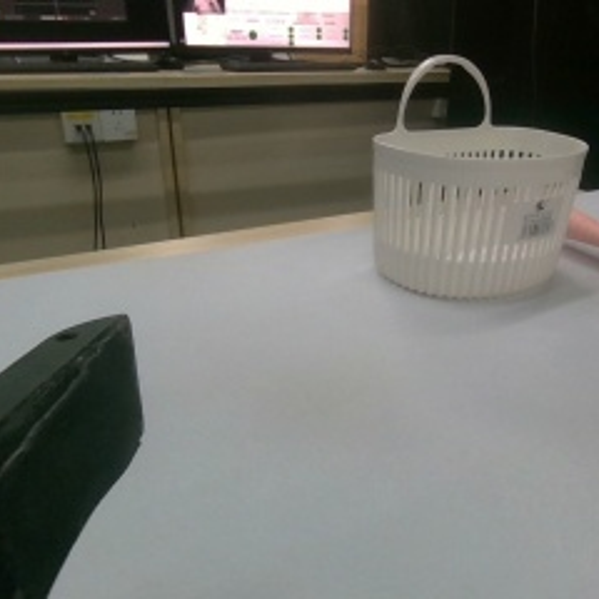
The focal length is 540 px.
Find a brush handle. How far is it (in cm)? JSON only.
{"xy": [587, 230], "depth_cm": 44.8}
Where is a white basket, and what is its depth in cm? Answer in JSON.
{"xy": [472, 185], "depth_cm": 33.8}
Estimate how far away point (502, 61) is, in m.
1.479
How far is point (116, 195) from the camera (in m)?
1.407
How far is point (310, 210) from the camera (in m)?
1.732
